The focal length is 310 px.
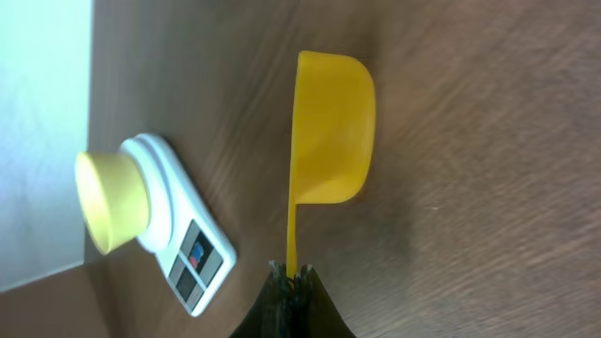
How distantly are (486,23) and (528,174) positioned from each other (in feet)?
0.22

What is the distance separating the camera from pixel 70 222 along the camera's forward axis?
0.84 meters

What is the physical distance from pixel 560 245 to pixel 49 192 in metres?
0.92

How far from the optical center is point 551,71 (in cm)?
11.8

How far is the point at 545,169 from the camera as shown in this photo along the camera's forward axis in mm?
124

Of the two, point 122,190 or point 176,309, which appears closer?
point 122,190

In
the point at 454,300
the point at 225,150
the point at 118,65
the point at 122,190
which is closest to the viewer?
the point at 454,300

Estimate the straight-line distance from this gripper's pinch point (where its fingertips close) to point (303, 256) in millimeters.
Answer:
146

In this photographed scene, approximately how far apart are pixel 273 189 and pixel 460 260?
14.2 centimetres

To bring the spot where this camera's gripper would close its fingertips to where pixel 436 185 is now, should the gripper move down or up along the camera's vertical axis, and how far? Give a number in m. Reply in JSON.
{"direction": "up", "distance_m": 0.026}

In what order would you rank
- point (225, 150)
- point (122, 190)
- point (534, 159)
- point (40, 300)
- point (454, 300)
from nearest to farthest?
point (534, 159) → point (454, 300) → point (225, 150) → point (122, 190) → point (40, 300)

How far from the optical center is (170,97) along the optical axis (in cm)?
34.8

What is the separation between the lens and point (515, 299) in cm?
14.0

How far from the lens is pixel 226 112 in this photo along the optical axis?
10.82 inches

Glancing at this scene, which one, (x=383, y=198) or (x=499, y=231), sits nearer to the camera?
(x=499, y=231)

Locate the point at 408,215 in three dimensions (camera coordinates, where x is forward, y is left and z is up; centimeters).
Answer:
(17.0, -6.2, -2.6)

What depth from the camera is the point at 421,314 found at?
0.576 feet

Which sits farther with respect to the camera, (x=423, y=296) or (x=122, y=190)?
(x=122, y=190)

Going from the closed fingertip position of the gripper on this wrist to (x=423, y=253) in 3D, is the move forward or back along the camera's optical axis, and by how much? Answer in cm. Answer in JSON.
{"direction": "forward", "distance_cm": 7.3}

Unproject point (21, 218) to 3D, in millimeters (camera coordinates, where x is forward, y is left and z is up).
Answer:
(729, 669, -121)

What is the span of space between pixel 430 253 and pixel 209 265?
0.750 ft

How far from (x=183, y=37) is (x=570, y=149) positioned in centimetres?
31.6

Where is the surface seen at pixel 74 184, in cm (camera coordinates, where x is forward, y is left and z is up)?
(74.7, 55.2, -4.0)

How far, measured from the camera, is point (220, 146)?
11.52 inches

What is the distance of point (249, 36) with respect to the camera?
0.772ft

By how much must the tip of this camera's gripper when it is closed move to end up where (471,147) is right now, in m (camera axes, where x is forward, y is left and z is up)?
(0.047, -0.082, 0.044)

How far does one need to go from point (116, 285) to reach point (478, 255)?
80.1 centimetres
